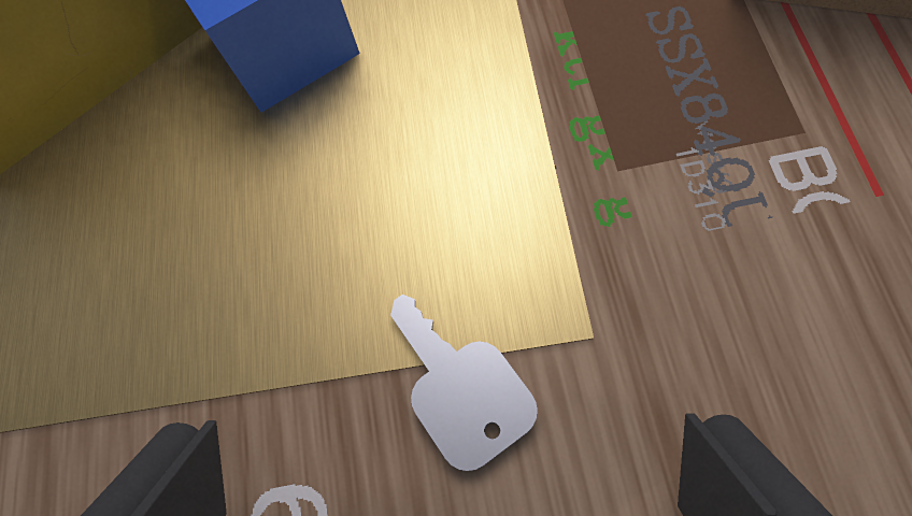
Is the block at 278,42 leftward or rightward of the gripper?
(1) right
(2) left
(2)

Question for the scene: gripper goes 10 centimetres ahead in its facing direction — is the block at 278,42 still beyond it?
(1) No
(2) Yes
(1)

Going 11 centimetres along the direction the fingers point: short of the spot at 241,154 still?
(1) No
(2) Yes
(1)

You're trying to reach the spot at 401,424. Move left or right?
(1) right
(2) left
(2)

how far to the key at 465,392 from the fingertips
2.5 centimetres

